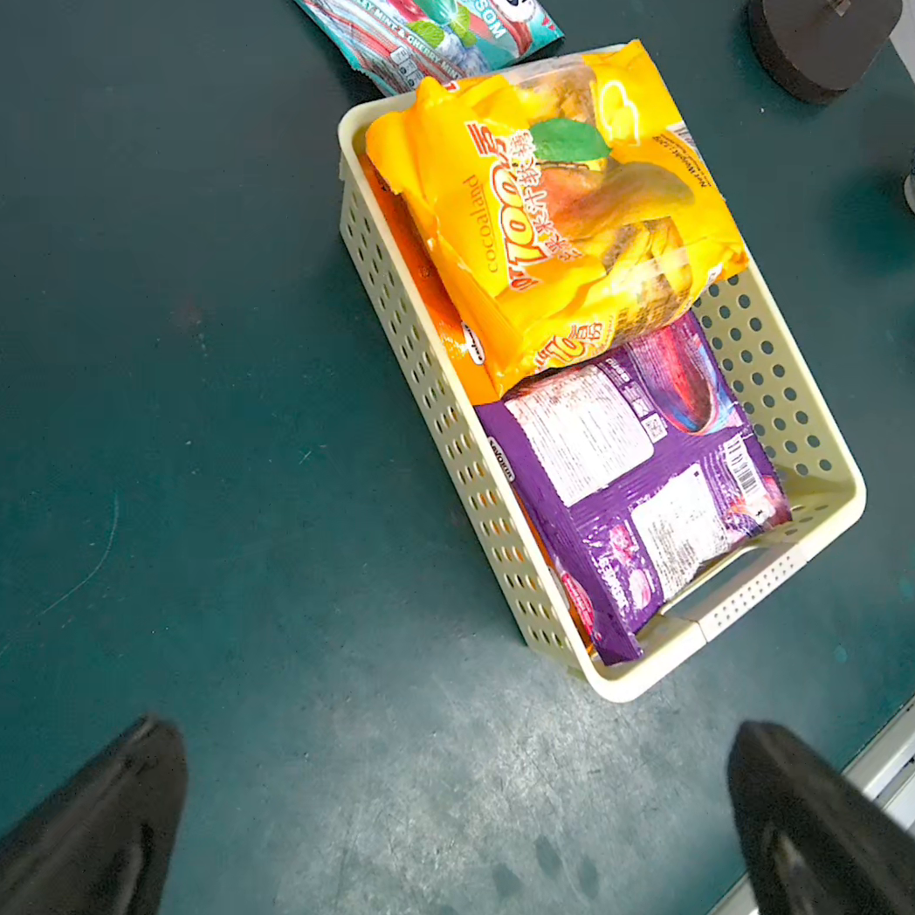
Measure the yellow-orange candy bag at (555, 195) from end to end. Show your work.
Real size ≈ 13.1 cm
Endpoints: (493, 75), (630, 338)
Size in pixels = √((630 − 493)² + (338 − 75)²) = 297 px
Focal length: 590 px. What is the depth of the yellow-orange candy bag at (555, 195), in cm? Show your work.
Depth = focal length × real size / size in pixels = 590 × 13.1 / 297 = 26.0 cm
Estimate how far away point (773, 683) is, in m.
0.385
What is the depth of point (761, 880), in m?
0.084
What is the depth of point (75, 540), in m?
0.281
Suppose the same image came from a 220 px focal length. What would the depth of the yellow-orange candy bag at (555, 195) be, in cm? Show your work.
Depth = focal length × real size / size in pixels = 220 × 13.1 / 297 = 9.7 cm
